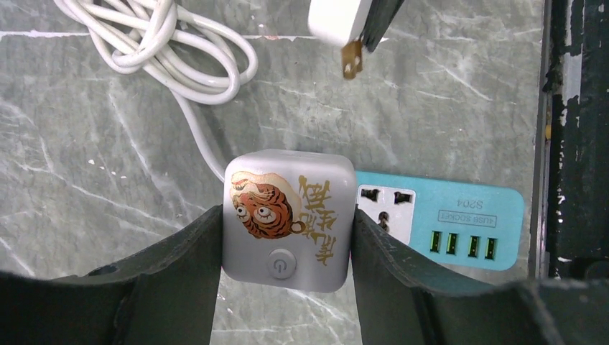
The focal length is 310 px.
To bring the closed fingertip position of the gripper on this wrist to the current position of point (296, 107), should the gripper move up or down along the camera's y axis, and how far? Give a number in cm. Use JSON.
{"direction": "up", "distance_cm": 6.6}

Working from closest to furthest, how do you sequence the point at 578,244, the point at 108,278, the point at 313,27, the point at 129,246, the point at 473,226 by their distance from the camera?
1. the point at 108,278
2. the point at 313,27
3. the point at 473,226
4. the point at 578,244
5. the point at 129,246

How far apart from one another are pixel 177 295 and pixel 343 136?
0.16m

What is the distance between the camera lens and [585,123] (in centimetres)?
20.2

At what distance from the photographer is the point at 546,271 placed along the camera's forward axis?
204mm

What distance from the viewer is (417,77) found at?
21.5 cm

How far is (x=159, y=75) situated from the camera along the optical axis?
222mm

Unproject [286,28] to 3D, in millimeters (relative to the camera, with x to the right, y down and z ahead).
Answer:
(-12, -107, 226)

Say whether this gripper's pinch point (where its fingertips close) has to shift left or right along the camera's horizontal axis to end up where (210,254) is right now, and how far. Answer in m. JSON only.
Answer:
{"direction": "left", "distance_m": 0.026}

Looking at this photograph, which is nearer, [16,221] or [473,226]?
[473,226]

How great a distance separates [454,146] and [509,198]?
4.9 cm

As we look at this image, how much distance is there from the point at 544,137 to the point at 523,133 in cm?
1.3

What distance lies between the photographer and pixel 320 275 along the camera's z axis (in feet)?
0.43

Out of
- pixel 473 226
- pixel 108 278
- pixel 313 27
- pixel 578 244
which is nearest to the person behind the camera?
pixel 108 278

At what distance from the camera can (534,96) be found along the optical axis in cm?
20.7

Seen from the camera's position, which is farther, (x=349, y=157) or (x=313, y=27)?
(x=349, y=157)

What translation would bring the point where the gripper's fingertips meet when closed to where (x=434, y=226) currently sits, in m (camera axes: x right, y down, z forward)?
(0.083, 0.013, 0.032)

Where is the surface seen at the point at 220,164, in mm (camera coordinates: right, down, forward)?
(-61, -7, 229)

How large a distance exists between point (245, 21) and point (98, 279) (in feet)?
0.71

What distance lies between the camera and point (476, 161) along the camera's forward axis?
0.21 m

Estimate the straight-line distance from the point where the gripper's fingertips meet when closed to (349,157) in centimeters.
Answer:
8.5

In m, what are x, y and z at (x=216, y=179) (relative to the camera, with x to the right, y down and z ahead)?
(-0.065, 0.004, 0.230)

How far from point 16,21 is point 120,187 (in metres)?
0.16

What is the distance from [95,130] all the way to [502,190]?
11.36 inches

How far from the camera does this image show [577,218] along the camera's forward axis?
201mm

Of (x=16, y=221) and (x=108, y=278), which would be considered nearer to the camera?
(x=108, y=278)

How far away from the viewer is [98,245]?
0.784ft
